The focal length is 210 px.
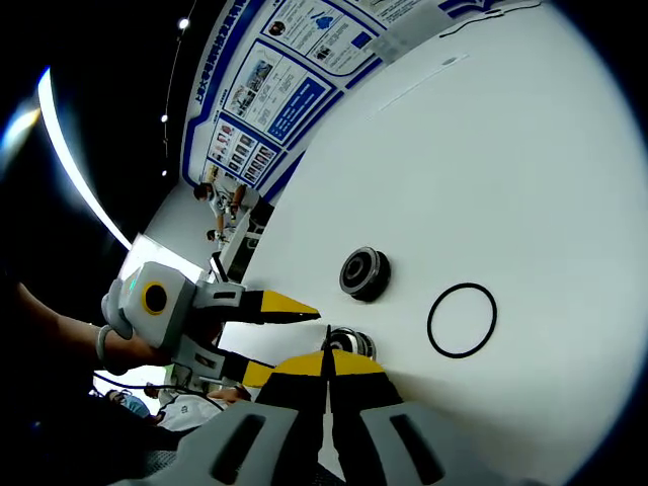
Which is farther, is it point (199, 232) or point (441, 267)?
point (199, 232)

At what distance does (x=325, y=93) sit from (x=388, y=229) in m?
2.31

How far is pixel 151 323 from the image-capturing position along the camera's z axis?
0.13 metres

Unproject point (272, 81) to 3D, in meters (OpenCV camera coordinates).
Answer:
(-0.607, -1.854, 1.764)

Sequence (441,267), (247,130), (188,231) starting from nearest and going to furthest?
(441,267), (247,130), (188,231)

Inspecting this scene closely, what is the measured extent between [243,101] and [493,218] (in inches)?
113.98

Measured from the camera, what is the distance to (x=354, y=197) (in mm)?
283

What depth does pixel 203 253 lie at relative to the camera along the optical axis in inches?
156.85

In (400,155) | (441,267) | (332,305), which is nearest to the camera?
(441,267)

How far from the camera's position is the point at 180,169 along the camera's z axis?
349.9 centimetres

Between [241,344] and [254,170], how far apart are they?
3319 millimetres

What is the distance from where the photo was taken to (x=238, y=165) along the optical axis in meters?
3.12

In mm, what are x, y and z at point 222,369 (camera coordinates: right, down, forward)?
(-84, 95, 137)

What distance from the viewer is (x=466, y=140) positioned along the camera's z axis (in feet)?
0.51

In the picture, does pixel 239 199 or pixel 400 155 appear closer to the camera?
pixel 400 155

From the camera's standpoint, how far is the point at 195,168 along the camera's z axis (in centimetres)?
338.1

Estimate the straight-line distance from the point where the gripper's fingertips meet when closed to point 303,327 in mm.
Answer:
108

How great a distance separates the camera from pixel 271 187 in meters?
3.43

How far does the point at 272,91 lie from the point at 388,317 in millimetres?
2620

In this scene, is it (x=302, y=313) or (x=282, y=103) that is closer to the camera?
(x=302, y=313)

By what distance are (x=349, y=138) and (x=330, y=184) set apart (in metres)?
0.17

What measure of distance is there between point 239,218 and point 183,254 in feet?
8.44

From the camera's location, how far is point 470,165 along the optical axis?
0.14 m

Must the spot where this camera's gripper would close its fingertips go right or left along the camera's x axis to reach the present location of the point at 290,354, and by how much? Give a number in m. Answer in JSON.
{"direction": "left", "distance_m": 0.047}

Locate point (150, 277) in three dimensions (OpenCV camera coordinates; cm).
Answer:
(-14.8, 2.3, 13.2)

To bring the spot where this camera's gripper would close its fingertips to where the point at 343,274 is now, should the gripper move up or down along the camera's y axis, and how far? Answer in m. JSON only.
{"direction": "up", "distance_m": 0.041}

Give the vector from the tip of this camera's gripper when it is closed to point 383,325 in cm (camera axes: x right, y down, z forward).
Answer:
(3.6, -0.7, 2.0)
